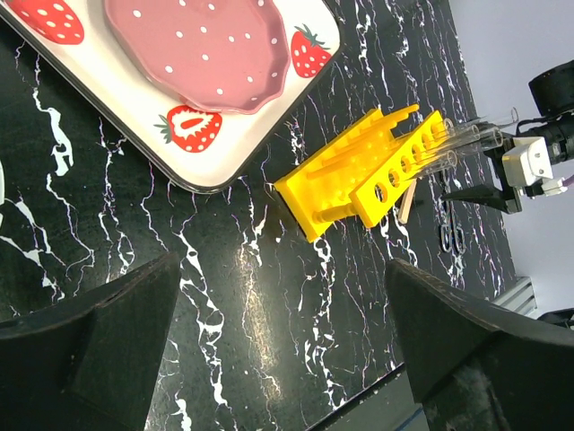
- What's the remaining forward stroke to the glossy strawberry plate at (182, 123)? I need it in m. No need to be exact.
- approximately 0.19 meters
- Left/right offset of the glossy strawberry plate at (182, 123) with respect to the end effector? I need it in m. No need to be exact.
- 0.10 meters left
